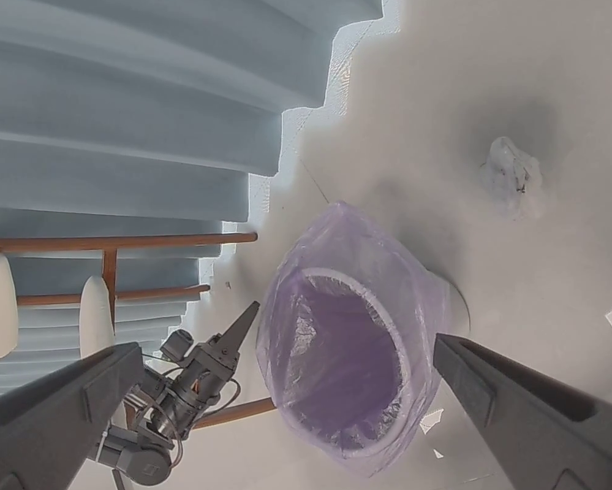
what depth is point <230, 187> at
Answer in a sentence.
In this image, the depth of point <230, 187> is roughly 849 mm.
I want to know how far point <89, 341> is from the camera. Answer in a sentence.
Relative to the camera, point <89, 341> sits at a depth of 526 mm.
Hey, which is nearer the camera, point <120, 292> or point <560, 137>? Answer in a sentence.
Weighing point <120, 292> against point <560, 137> for camera distance, the nearer is point <560, 137>.
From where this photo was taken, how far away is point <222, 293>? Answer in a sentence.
The distance from the camera to point <222, 293> comes out to 1075 mm.
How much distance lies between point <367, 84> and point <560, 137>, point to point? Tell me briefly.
Between point <367, 84> and point <560, 137>, the distance is 391 mm.
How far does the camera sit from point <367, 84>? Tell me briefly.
Along the camera's viewing axis, point <367, 84> is 613 mm out.
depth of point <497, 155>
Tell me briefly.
Looking through the camera, point <497, 155> is about 383 mm away.
